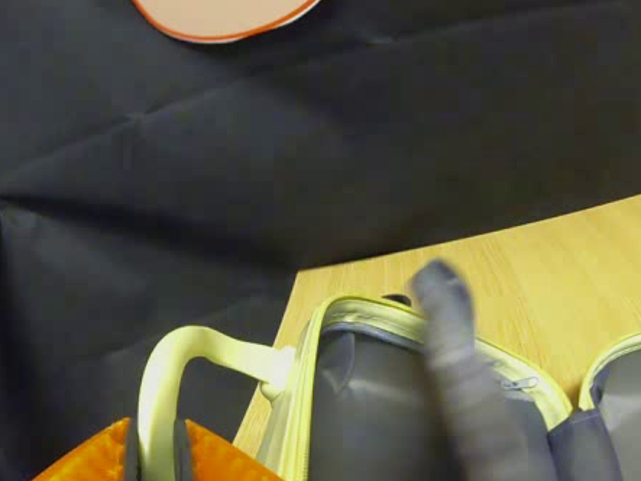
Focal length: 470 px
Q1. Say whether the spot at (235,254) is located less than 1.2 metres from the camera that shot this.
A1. yes

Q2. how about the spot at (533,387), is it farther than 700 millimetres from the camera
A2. no

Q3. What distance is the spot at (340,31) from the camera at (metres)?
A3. Maybe 0.51 metres.

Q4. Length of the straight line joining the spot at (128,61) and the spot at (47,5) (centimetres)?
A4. Looks like 16 centimetres.

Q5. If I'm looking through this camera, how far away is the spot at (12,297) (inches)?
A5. The camera is 22 inches from the spot at (12,297).

